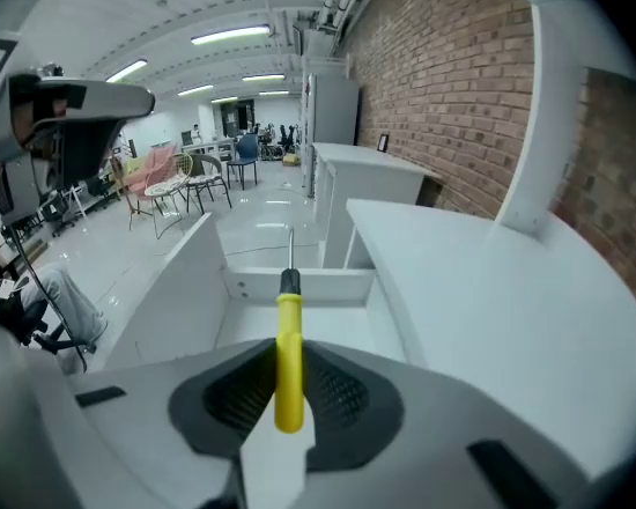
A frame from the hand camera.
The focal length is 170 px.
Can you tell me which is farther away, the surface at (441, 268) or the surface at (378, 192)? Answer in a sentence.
The surface at (378, 192) is further.
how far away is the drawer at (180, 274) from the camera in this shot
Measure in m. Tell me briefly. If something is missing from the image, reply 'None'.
Roughly 0.18 metres.
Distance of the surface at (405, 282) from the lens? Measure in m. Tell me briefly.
Roughly 0.14 metres.
